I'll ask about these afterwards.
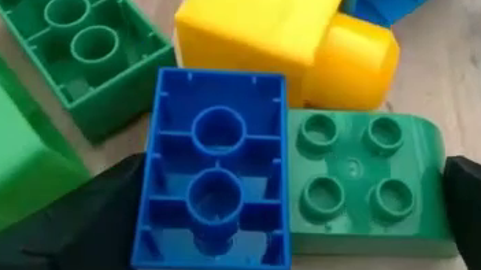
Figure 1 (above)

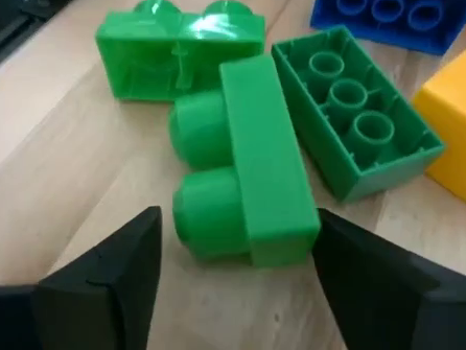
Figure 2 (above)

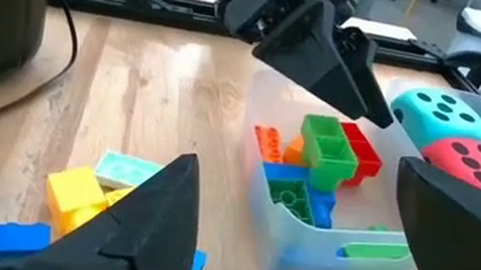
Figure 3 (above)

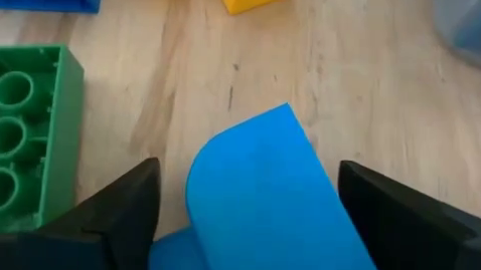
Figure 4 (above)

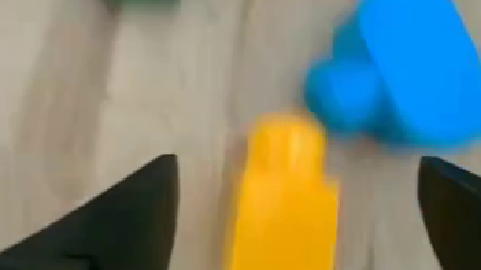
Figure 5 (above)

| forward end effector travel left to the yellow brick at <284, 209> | 1 centimetre |
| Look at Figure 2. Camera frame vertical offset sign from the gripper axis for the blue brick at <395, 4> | up |
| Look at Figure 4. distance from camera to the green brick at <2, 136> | 9 centimetres |
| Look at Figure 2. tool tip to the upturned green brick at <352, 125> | 5 centimetres |
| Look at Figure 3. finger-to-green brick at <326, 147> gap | 26 centimetres |
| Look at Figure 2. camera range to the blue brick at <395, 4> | 15 centimetres |
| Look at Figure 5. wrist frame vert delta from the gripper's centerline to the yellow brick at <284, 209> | down by 2 centimetres |
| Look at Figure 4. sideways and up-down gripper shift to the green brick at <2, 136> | left by 7 centimetres, up by 2 centimetres |
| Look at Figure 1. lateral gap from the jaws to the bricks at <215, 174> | left by 2 centimetres |
